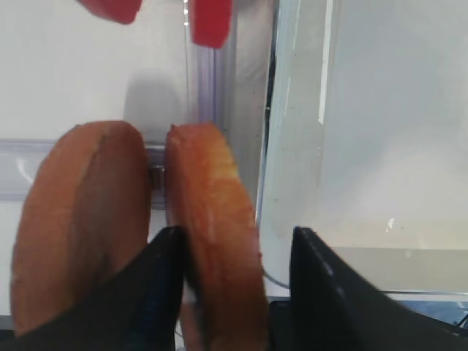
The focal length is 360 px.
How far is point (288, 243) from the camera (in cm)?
20.7
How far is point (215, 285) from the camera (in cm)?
9.0
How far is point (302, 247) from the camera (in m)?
0.101
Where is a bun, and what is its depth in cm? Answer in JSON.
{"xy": [215, 227], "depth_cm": 9.2}
